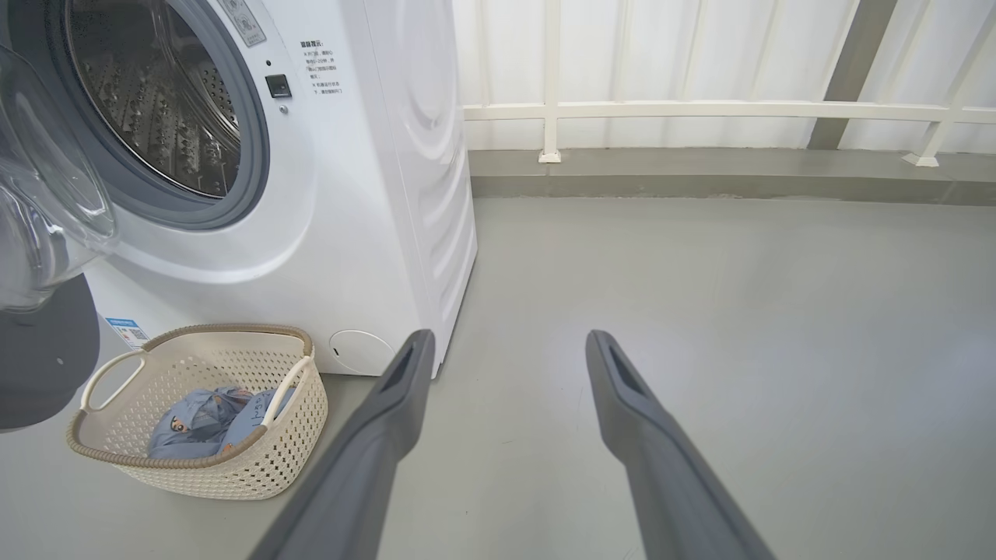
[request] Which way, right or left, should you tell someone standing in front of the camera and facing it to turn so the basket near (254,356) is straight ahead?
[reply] right
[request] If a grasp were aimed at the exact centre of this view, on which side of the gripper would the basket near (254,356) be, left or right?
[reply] left
